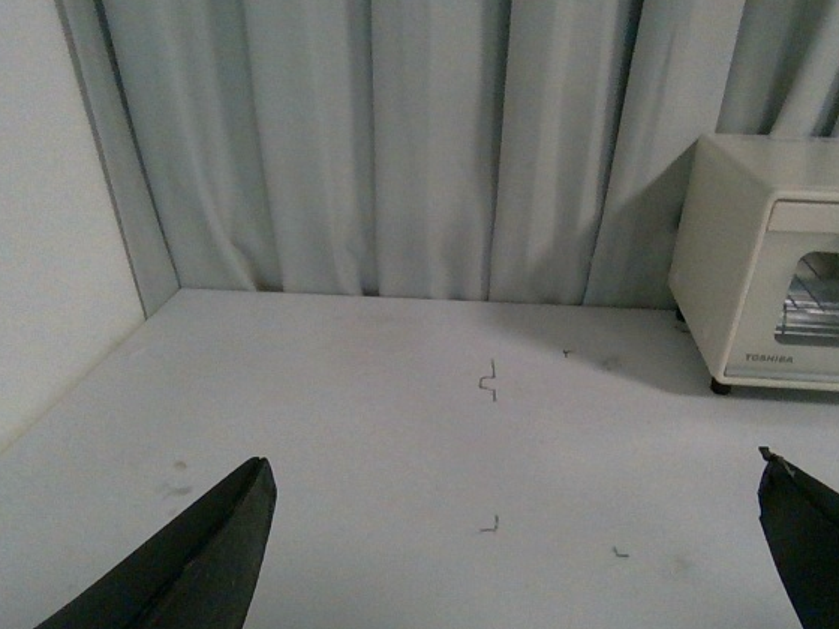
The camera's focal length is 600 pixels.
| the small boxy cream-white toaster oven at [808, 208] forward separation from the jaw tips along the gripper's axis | 0.345 meters |
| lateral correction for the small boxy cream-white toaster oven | right |
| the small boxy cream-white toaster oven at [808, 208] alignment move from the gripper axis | right: 0.254 meters and down: 0.067 meters |
